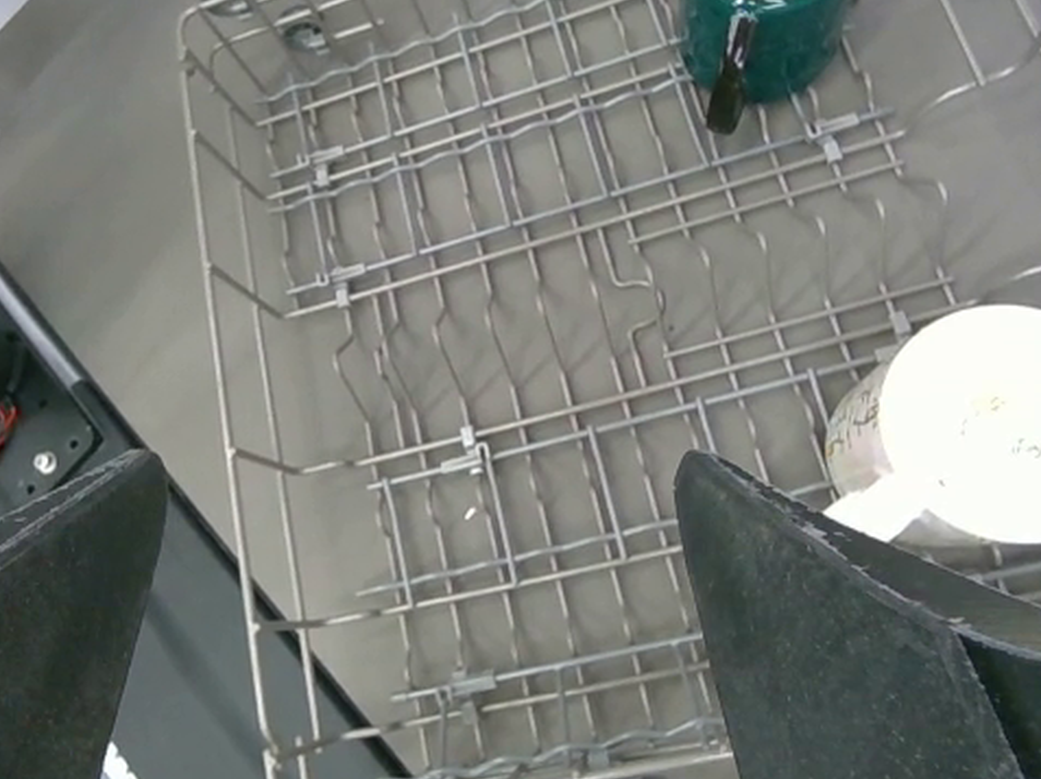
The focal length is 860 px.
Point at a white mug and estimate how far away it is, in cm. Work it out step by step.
Position in the image: (996, 430)
Edges: (982, 306), (982, 540)
Apparent size = 540 − 306 = 234 px
Actual size ≈ 8.6 cm
Depth = focal length × actual size / apparent size = 860 × 8.6 / 234 = 31.6 cm
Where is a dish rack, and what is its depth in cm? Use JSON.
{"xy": [500, 289], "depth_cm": 50.3}
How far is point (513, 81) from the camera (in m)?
0.54
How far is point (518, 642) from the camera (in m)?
0.45
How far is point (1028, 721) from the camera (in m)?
0.06
